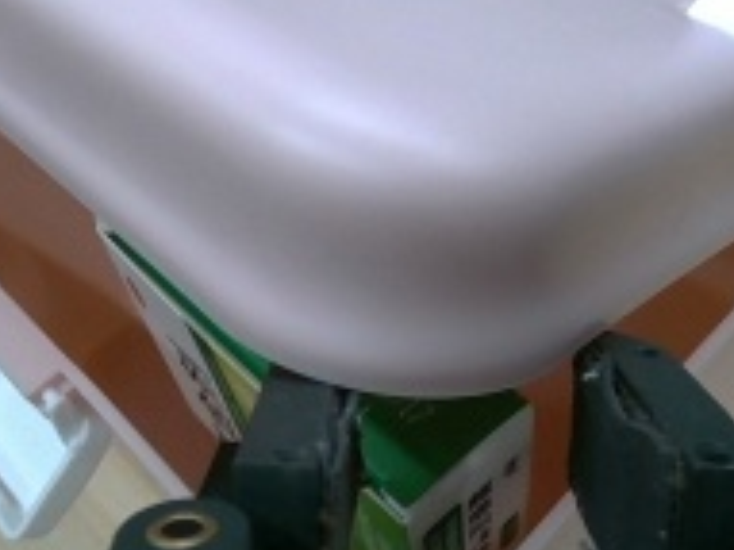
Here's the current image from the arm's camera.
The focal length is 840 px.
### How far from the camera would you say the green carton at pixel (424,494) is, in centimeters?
11 cm

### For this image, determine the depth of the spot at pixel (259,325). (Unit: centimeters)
9 cm

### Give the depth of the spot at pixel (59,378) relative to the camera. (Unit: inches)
7 in

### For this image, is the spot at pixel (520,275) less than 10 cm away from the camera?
yes

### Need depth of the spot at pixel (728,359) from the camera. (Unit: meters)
0.18 m

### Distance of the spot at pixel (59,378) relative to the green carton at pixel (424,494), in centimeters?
9 cm

